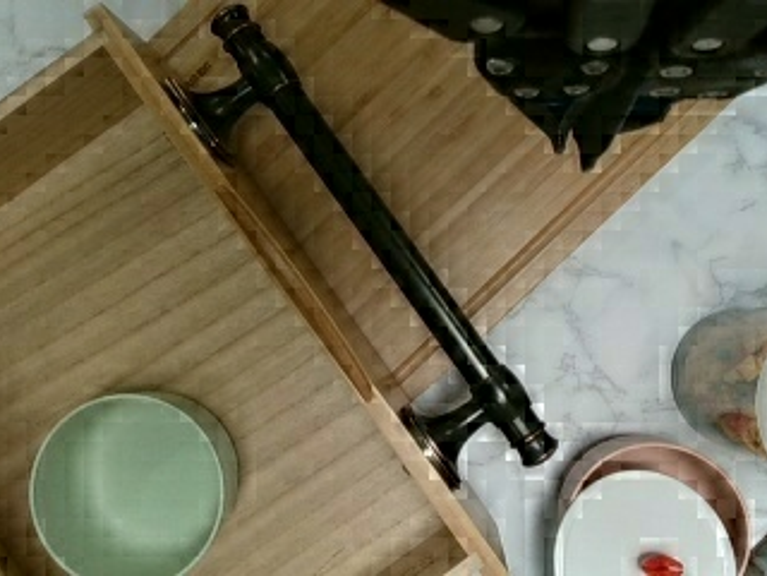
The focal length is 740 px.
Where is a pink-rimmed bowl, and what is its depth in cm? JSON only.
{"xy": [722, 502], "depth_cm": 46.7}
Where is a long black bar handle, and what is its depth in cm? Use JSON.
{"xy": [379, 241], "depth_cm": 41.7}
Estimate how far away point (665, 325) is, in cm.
50.7
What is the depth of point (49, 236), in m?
0.475
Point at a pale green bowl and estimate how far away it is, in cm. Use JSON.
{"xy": [133, 488], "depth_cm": 46.8}
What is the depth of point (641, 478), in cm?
45.3
